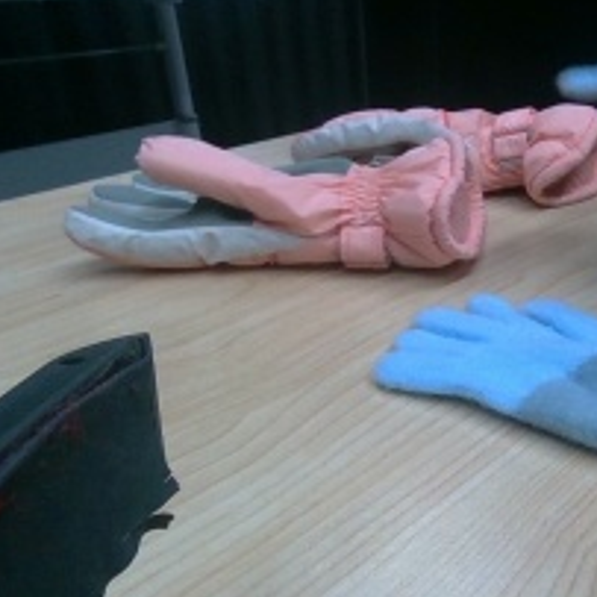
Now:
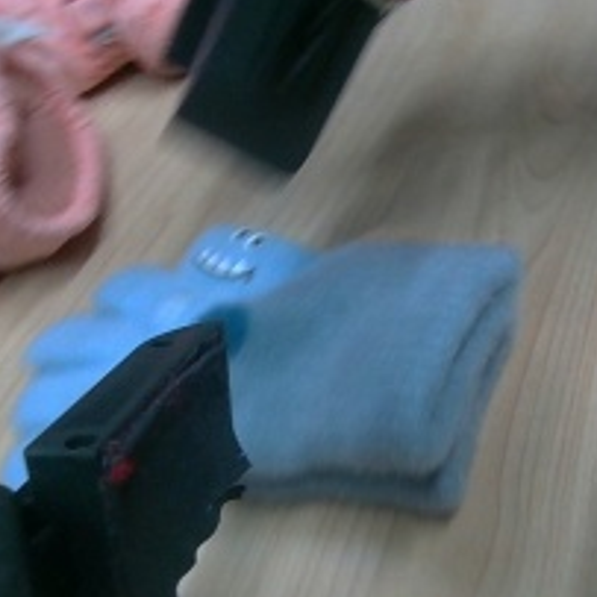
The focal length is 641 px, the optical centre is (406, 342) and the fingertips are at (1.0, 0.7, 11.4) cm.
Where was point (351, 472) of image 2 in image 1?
out of view
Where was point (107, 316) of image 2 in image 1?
[475, 314]
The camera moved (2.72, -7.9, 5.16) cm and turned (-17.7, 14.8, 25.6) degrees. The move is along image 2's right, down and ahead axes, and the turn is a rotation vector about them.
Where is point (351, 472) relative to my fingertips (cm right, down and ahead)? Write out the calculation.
In image 1: out of view, so can't triangulate
Depth ≈ 14.1 cm
Right of the camera = (x - centre x) * depth / focal length = (351 - 406) * 14.1 / 641 = -1.2 cm
Down from the camera = (y - centre y) * depth / focal length = (472 - 342) * 14.1 / 641 = 2.9 cm
Offset = (right, down, depth) - fingertips = (-1.2, 2.9, 14.1) - (1.0, 0.7, 11.4) = (-2.2, 2.2, 2.7) cm
Is that point where the fingertips would close? no
